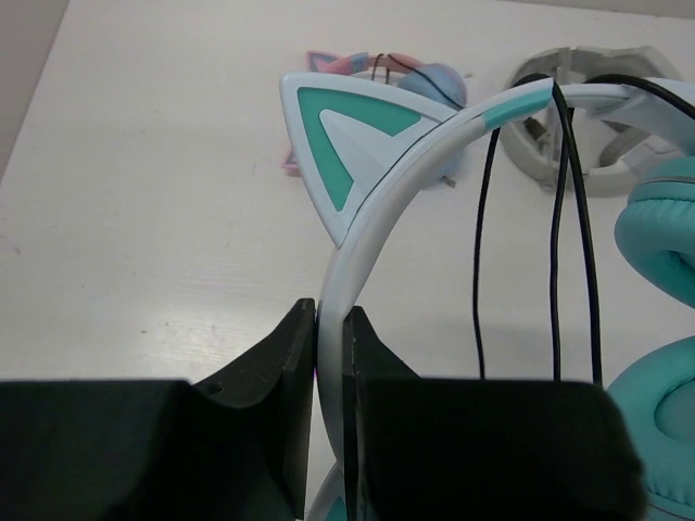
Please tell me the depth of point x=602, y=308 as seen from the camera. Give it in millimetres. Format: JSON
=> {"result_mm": 490}
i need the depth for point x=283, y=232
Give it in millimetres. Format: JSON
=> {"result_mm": 505}
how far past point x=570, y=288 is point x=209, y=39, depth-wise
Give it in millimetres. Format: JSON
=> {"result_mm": 91}
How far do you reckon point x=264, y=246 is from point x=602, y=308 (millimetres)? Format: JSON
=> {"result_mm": 399}
